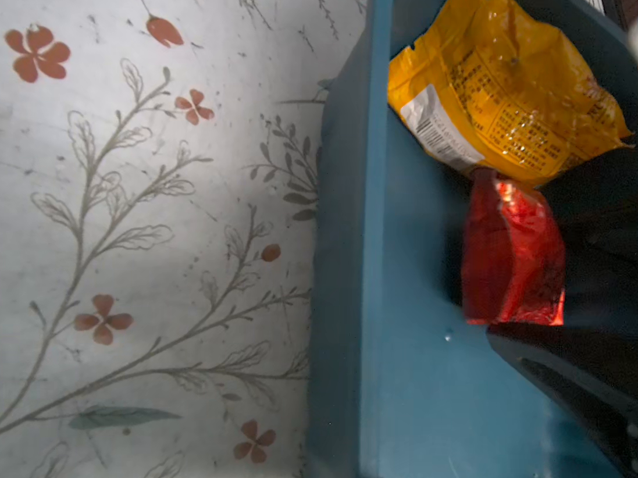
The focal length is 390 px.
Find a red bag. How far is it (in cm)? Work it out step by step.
Location: (514, 254)
Endpoints: (511, 321), (516, 183)
Span in pixels = √((516 − 511)² + (321 − 183)²) = 138 px
Real span ≈ 5.3 cm
Distance = focal length × real span ÷ span in pixels = 390 × 5.3 ÷ 138 = 15.0 cm
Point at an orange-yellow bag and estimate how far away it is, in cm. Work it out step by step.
Location: (499, 99)
Endpoints: (426, 32), (576, 163)
Span in pixels = √((576 − 426)² + (163 − 32)²) = 199 px
Real span ≈ 8.1 cm
Distance = focal length × real span ÷ span in pixels = 390 × 8.1 ÷ 199 = 15.9 cm
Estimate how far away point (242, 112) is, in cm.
14.7
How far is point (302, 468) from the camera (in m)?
0.143
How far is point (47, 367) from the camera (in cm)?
11.2
